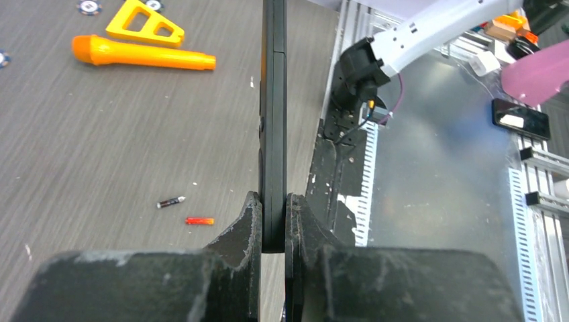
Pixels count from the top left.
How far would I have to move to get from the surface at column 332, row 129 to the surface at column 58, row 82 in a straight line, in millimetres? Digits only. 496
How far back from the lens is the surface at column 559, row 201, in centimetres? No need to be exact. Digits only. 65
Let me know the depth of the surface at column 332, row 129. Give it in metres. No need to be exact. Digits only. 0.58
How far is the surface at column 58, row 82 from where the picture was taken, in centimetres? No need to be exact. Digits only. 49
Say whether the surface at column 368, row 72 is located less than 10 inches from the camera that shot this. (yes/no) No
